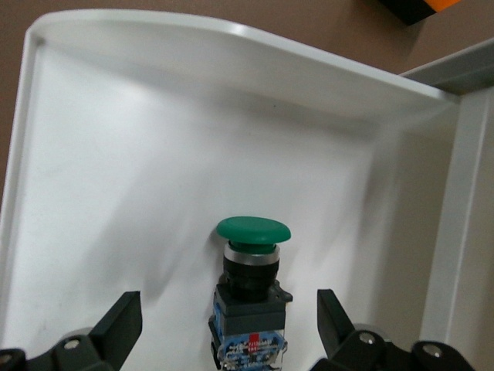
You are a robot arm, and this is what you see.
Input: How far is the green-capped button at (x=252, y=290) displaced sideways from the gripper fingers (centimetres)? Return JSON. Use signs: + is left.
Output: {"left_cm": -1.2}
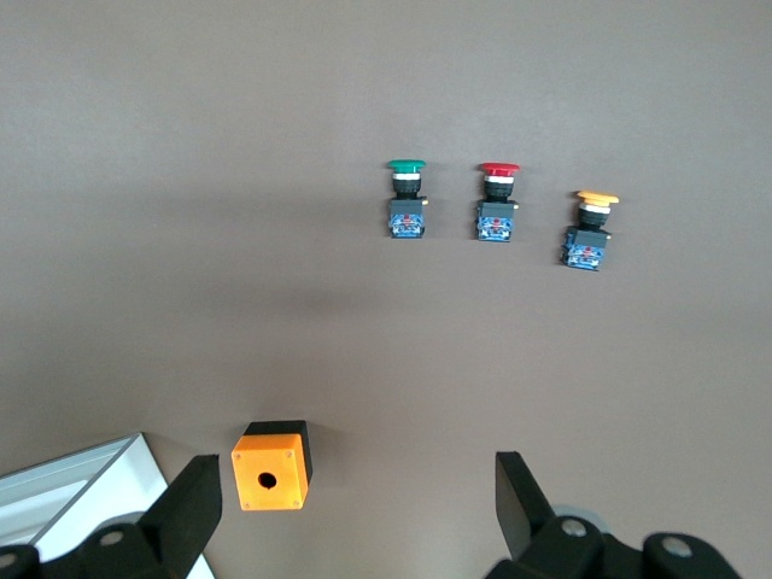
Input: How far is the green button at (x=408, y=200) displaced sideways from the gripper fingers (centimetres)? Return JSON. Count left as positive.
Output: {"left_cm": -3.3}
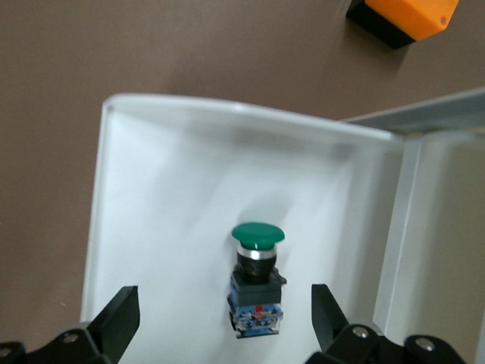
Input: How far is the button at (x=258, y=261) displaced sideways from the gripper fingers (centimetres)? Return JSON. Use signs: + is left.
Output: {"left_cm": -2.1}
